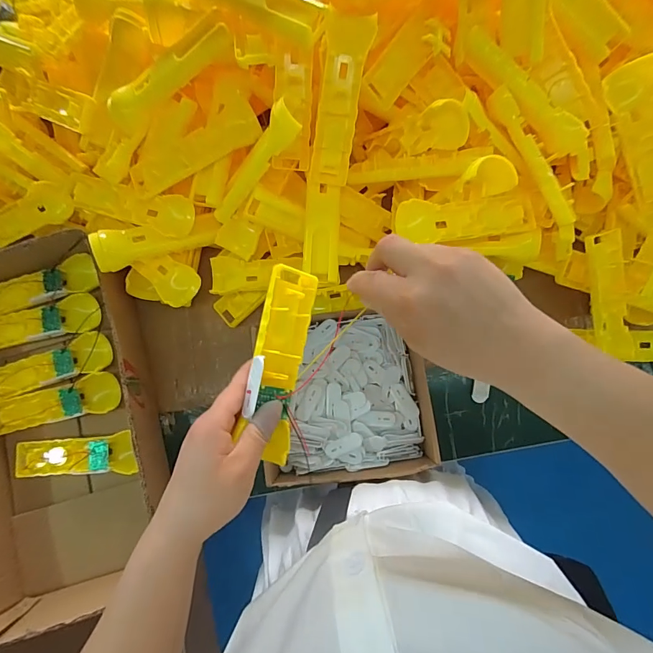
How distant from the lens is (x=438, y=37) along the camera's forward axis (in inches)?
15.90

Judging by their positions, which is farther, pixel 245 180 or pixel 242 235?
pixel 242 235

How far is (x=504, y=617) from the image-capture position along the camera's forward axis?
20.8cm

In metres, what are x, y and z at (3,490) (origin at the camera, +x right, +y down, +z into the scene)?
(-0.411, 0.209, 0.495)

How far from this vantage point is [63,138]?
1.944ft

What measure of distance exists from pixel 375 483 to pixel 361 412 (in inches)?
3.36

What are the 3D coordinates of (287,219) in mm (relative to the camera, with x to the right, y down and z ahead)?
(-47, -129, 468)

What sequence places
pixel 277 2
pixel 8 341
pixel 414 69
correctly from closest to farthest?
1. pixel 277 2
2. pixel 414 69
3. pixel 8 341

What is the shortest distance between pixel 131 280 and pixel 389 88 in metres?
0.385

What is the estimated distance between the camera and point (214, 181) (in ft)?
1.531

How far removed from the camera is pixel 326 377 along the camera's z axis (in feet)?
1.659

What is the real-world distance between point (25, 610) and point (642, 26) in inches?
38.58

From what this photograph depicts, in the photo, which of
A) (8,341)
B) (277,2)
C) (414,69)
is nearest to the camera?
(277,2)

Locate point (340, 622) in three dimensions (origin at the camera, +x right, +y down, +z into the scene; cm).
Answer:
(0.8, 16.0, 21.1)

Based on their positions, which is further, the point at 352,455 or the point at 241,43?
the point at 352,455

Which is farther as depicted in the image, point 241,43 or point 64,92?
point 64,92

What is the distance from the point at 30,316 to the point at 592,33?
2.424 feet

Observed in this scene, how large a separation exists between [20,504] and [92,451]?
13.5 cm

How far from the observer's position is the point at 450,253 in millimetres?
231

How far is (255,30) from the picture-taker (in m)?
0.401

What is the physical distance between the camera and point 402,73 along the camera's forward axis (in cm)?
43.8

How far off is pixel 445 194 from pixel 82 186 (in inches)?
17.55

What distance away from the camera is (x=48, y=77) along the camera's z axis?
0.541m
